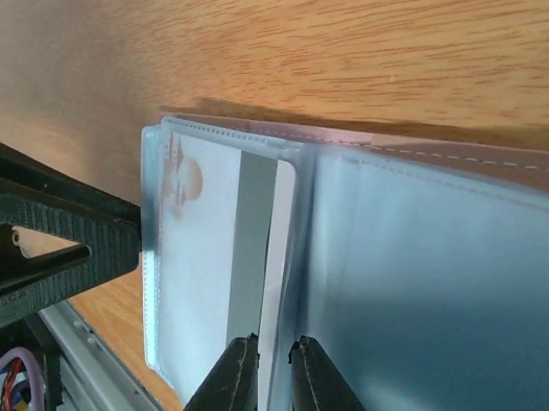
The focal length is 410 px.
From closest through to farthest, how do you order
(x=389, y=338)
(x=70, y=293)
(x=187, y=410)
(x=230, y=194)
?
(x=187, y=410) → (x=389, y=338) → (x=230, y=194) → (x=70, y=293)

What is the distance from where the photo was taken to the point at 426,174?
7.6 centimetres

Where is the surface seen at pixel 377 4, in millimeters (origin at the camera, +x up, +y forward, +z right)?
(41, 84, 21)

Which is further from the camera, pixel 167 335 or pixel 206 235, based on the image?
pixel 167 335

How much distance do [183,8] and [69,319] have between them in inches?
10.75

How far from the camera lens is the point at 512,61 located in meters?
0.067

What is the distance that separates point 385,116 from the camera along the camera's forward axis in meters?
0.085

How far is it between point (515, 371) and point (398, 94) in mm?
55

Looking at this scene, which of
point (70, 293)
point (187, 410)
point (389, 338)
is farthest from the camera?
point (70, 293)

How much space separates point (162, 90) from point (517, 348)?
135 millimetres

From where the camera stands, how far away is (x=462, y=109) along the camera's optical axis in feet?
0.242

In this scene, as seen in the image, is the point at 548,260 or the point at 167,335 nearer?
the point at 548,260

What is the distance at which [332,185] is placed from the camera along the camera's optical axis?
0.091m

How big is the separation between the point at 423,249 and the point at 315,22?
2.26 inches

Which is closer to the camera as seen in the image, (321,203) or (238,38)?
(321,203)

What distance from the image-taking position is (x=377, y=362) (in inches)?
3.40

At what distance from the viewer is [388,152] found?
8.4 centimetres

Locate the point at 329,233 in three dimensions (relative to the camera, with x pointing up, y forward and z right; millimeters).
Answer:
(-6, 93, 12)

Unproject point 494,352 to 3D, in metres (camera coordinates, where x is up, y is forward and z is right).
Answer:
(-0.025, 0.070, 0.038)

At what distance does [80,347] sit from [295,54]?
0.886 feet

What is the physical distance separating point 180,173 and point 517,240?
0.094m

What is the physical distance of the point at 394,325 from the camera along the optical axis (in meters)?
0.083

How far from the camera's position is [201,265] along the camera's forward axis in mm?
123
